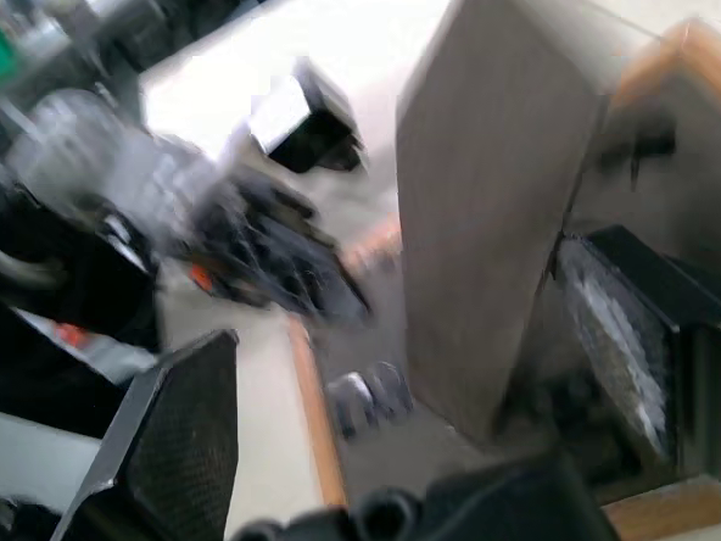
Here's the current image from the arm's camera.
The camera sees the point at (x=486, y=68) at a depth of 11.9 centimeters.
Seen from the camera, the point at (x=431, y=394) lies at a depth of 22.5 centimeters.
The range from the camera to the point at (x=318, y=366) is 26.1 centimeters.
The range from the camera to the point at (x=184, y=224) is 23.1 centimeters.
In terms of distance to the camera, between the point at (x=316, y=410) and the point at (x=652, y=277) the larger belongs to the point at (x=316, y=410).
